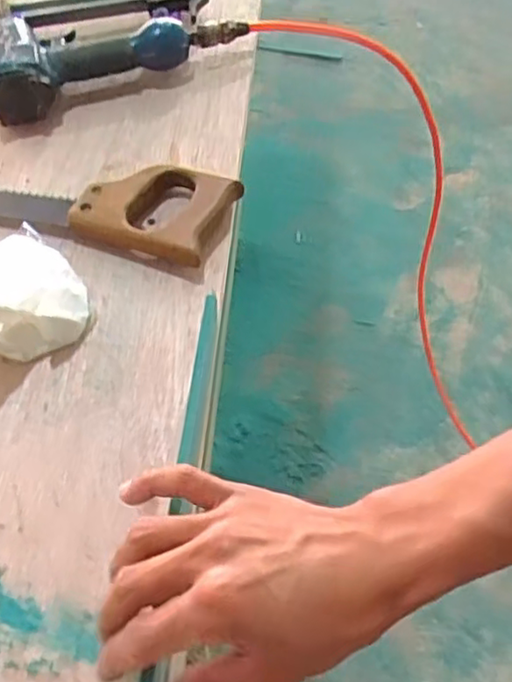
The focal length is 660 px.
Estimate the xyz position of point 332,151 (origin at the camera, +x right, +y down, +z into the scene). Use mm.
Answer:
(205, -512, 1779)

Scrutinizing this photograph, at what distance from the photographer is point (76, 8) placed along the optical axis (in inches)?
25.54

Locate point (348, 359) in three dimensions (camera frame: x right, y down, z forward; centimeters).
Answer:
(19.2, 3.8, 140.9)

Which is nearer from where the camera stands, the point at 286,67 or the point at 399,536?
the point at 399,536

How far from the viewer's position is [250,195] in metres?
1.71

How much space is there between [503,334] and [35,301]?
119.8cm

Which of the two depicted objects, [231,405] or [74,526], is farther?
[231,405]

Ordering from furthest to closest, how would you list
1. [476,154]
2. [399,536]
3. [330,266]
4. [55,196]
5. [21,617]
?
1. [476,154]
2. [330,266]
3. [55,196]
4. [21,617]
5. [399,536]

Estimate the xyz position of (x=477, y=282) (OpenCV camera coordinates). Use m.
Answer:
(0.491, -0.131, 1.506)

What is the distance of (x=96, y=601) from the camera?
1.273 feet

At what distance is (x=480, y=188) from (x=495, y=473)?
1.47m

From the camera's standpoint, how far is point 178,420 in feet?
1.48

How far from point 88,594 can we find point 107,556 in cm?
2.3

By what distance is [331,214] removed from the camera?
164.6 centimetres

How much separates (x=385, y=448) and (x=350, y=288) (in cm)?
37.1

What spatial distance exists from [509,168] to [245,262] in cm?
72.6

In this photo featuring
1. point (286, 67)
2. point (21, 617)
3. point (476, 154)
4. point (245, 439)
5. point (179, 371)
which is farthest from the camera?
point (286, 67)

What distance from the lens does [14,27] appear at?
60.9cm

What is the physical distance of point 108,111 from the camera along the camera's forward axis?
24.27 inches

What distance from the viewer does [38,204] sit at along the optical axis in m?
0.54

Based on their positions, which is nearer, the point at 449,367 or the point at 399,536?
the point at 399,536

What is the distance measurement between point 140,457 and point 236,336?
38.16 inches

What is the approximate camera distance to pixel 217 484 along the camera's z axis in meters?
0.35
